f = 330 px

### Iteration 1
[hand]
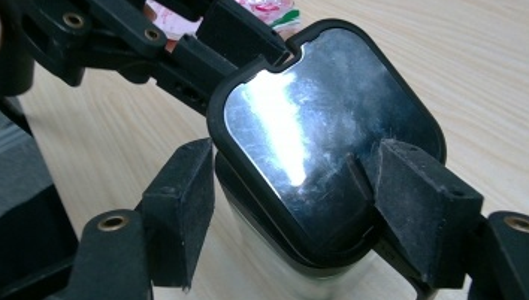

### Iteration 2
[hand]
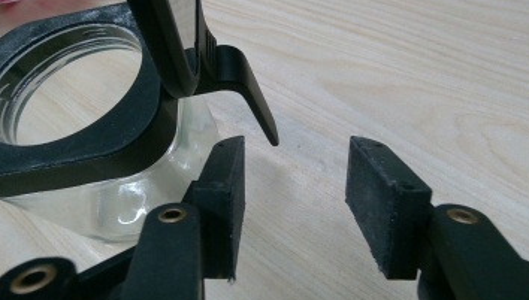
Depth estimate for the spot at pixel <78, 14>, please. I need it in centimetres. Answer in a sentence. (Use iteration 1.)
The spot at pixel <78, 14> appears at a camera distance of 10.9 cm.
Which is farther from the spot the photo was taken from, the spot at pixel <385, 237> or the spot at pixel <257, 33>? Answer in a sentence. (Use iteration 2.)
Between the spot at pixel <385, 237> and the spot at pixel <257, 33>, the more distant from the lens is the spot at pixel <257, 33>.
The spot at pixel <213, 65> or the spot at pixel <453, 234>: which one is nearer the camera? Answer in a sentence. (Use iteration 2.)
Comparing how far the spot at pixel <213, 65> and the spot at pixel <453, 234> are from the camera, the nearer is the spot at pixel <453, 234>.
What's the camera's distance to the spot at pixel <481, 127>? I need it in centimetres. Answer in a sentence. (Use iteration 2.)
The image puts the spot at pixel <481, 127> at a depth of 17.0 cm.
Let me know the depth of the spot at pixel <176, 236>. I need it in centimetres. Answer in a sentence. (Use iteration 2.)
The camera is separated from the spot at pixel <176, 236> by 6.2 cm.
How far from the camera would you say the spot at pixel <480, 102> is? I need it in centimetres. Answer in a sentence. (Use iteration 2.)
The spot at pixel <480, 102> has a depth from the camera of 17.8 cm.
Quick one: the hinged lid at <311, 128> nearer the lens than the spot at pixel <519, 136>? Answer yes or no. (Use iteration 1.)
Yes.
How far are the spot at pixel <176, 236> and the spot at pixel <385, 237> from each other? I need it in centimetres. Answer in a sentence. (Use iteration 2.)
From the spot at pixel <176, 236> to the spot at pixel <385, 237> it is 4.9 cm.
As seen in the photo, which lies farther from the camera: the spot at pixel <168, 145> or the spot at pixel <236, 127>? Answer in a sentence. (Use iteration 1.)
Of the spot at pixel <168, 145> and the spot at pixel <236, 127>, the one with the larger depth is the spot at pixel <168, 145>.
